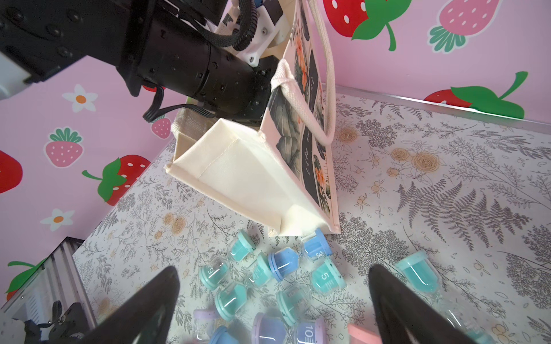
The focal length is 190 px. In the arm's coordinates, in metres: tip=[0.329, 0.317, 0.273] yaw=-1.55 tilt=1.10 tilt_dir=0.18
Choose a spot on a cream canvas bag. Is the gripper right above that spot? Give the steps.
Cream canvas bag: at (253, 179)
Going straight down, the gripper lands at: (322, 304)
Offset right in the picture ≈ -0.053 m
Offset up in the picture ≈ 0.115 m
Picture right, in the arm's axes = (cos(yaw), sin(yaw)) = (cos(-1.55), sin(-1.55)) = (0.021, -1.000)
Picture up, in the arm's axes = (-sin(yaw), cos(yaw)) = (1.000, 0.021)
Move = offset right × picture right + offset up × picture up = -0.053 × (0.021, -1.000) + 0.115 × (1.000, 0.021) = (0.114, 0.055) m
Target = tip + move = (0.329, 0.317) + (0.114, 0.055) = (0.443, 0.372) m
Distance to move = √(0.114² + 0.055²) = 0.127 m
Lined up (within 0.02 m)? 0.127 ≥ 0.02, so no
